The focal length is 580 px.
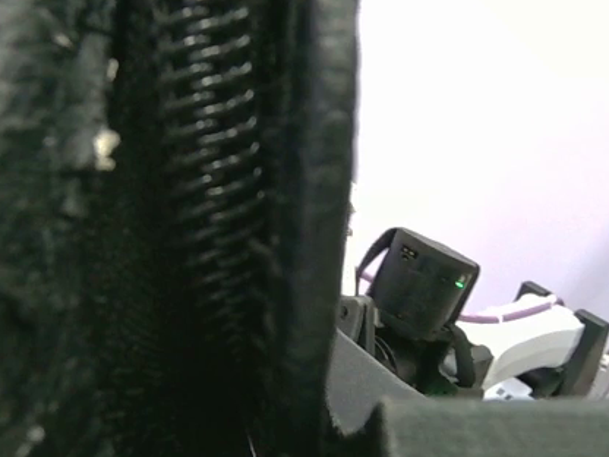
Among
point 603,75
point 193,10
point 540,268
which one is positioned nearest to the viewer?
point 193,10

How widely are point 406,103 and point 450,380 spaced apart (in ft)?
1.504

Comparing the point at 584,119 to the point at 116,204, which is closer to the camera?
the point at 116,204

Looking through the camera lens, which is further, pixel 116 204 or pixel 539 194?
pixel 539 194

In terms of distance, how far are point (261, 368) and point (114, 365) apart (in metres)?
0.017

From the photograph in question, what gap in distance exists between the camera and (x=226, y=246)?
0.069m

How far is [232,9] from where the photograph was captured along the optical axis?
0.064m

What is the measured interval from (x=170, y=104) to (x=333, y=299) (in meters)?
0.029

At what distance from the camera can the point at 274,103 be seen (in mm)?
65

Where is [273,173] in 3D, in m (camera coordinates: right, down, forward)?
(-0.004, -0.006, 0.067)

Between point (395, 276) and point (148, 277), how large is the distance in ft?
1.034

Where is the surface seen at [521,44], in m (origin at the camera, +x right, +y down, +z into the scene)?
(0.276, -0.234, 0.735)

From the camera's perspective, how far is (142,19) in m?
0.063

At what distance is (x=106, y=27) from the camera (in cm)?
5.9

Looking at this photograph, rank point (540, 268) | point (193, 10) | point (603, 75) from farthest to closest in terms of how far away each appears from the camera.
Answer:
point (540, 268) → point (603, 75) → point (193, 10)

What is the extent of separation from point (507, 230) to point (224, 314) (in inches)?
30.61

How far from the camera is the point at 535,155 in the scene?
76.4 centimetres

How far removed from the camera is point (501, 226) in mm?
793

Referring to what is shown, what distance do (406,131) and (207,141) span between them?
744mm

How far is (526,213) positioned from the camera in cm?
78.3

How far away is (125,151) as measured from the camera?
6.4 centimetres

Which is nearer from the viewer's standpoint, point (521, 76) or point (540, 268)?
point (521, 76)

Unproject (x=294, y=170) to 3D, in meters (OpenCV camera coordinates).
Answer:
(-0.001, -0.006, 0.064)
